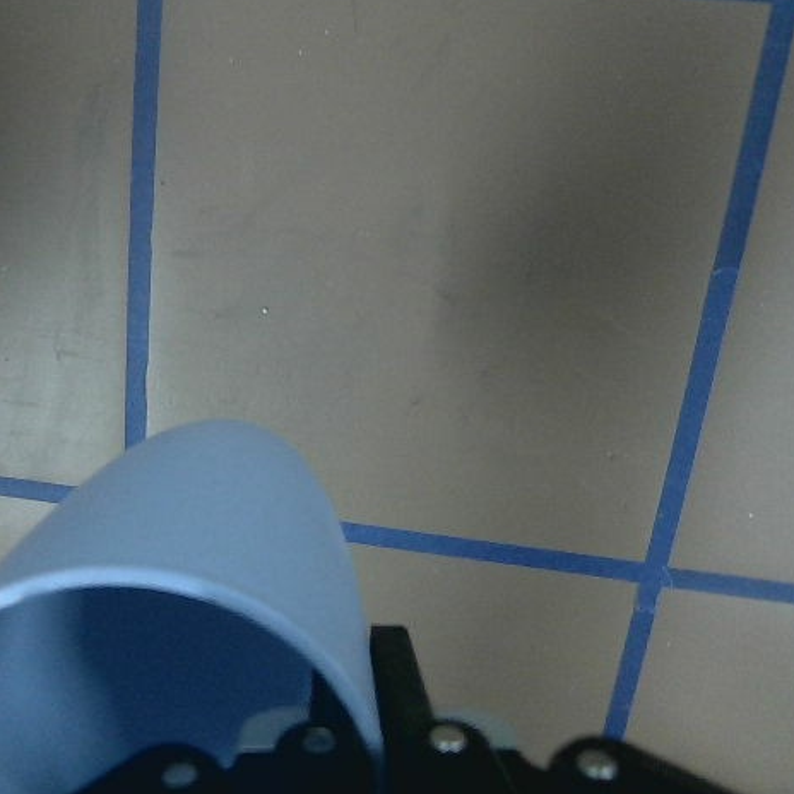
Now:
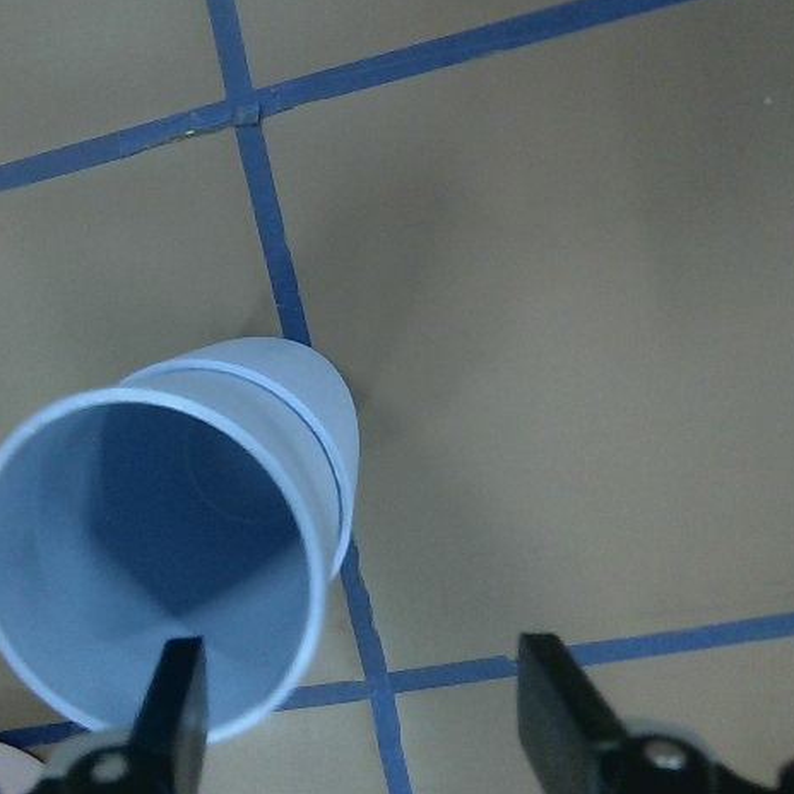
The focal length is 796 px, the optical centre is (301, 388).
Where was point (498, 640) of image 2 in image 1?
out of view
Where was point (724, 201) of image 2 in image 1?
out of view
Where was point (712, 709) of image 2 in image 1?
out of view
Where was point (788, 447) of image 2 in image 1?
out of view
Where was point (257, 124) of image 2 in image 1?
out of view
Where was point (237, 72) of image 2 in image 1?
out of view
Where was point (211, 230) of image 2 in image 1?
out of view
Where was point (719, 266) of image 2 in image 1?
out of view
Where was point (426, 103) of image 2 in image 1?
out of view
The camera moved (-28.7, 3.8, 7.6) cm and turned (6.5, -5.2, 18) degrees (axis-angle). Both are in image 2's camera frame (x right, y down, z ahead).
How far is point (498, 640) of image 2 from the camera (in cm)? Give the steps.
Same point in image 1: out of view, so can't triangulate
Depth ~ 32.5 cm
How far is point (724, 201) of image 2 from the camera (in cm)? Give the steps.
Same point in image 1: out of view, so can't triangulate
Depth ~ 28.0 cm
